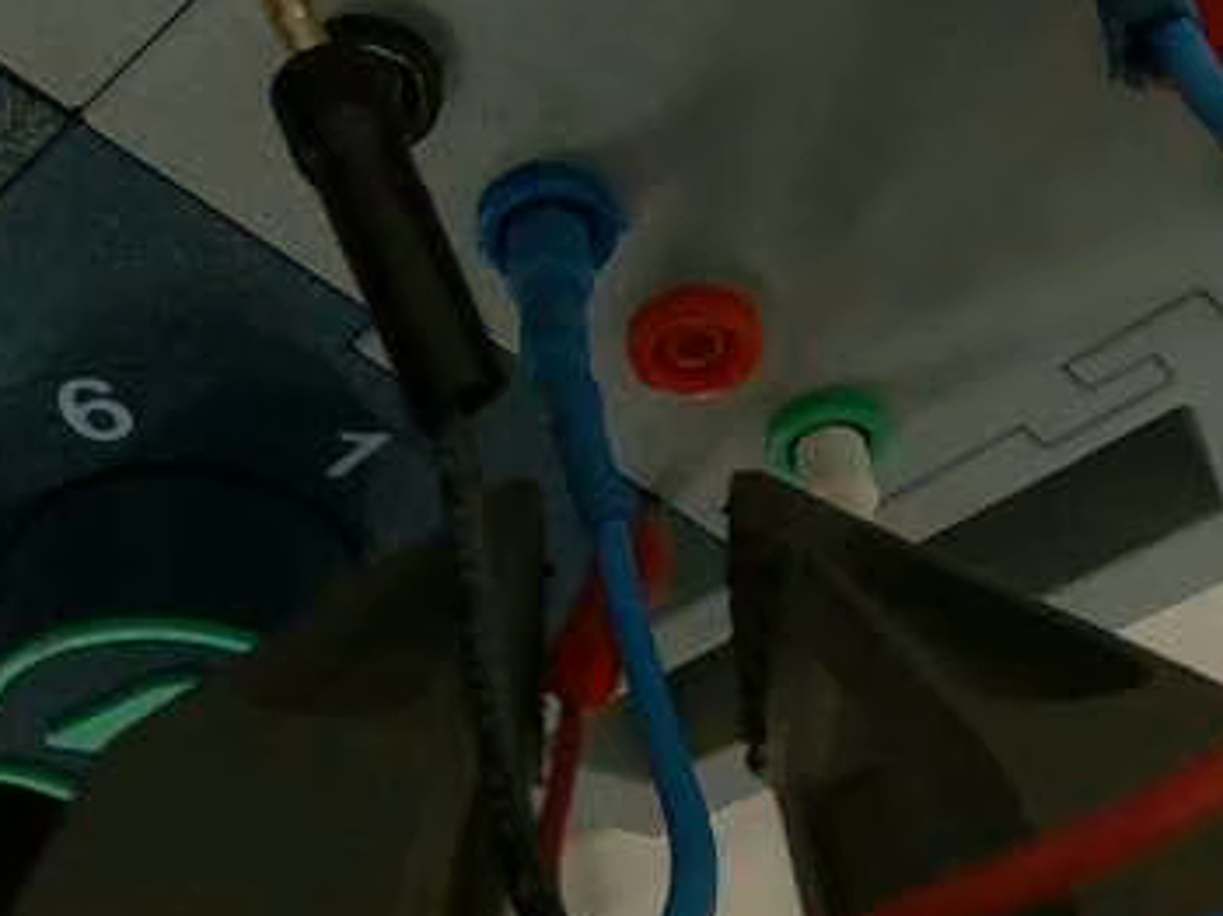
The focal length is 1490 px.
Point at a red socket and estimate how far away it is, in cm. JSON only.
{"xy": [697, 340], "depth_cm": 15.5}
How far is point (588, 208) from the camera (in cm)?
13.9
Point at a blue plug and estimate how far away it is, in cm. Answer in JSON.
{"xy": [546, 218], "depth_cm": 13.9}
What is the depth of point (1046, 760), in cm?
7.9
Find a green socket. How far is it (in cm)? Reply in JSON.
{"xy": [798, 424], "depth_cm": 16.2}
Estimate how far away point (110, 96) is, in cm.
13.2
